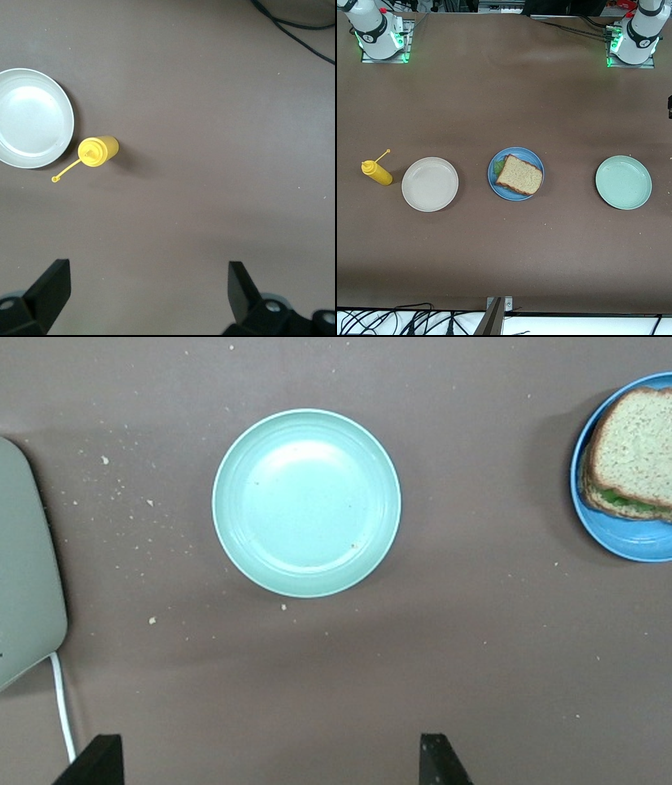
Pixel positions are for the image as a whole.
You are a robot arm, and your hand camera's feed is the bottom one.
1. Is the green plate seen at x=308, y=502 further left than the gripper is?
no
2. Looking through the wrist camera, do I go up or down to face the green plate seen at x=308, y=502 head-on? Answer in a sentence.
Shift up.
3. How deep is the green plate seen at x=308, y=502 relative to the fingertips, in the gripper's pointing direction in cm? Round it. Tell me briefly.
The green plate seen at x=308, y=502: 39 centimeters.
